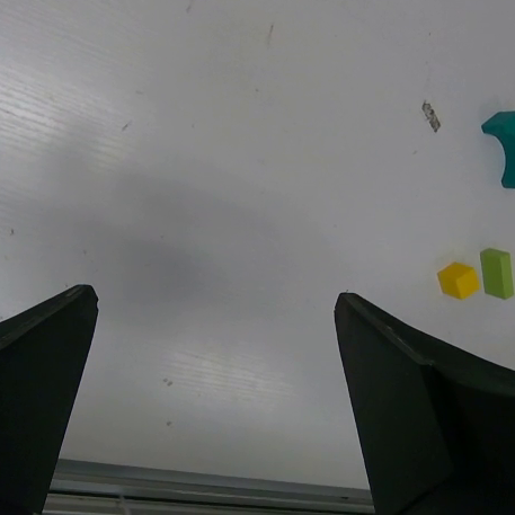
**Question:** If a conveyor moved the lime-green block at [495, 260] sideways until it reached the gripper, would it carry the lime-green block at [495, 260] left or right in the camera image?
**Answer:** left

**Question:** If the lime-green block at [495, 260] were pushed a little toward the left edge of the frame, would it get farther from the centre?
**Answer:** no

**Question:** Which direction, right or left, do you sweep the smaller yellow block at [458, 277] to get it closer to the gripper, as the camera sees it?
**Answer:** left

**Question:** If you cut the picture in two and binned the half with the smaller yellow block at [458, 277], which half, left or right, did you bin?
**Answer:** right

